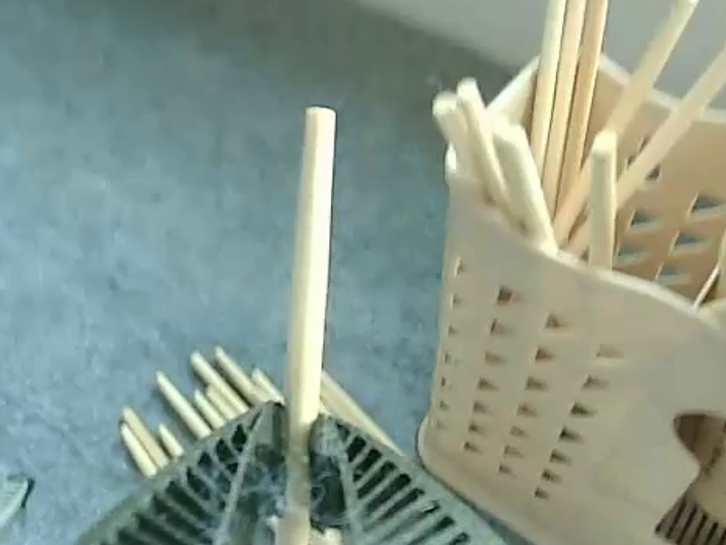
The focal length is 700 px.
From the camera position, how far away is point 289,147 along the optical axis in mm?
448

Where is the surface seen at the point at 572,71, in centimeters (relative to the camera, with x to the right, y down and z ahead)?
(6.3, -6.1, 21.7)

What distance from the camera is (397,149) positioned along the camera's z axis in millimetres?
448

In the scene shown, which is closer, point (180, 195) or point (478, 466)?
point (478, 466)

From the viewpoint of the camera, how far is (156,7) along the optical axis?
21.92 inches

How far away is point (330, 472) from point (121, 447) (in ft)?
0.764

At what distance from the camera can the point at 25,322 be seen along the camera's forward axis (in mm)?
359

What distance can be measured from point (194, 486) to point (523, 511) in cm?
20.8

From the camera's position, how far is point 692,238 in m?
0.242

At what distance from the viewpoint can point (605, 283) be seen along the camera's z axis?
176mm

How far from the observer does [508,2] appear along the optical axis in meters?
0.469

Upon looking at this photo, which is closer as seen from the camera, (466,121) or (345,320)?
(466,121)

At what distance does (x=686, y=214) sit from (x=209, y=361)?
0.221 metres

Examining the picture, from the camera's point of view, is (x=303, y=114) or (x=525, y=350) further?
(x=303, y=114)

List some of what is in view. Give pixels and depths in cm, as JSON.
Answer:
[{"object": "cream slotted basket", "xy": [575, 389], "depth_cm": 21.1}]

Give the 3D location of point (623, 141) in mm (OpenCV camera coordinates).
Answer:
(82, -41, 225)

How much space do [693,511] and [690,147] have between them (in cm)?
11.3

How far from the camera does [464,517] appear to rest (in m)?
0.097
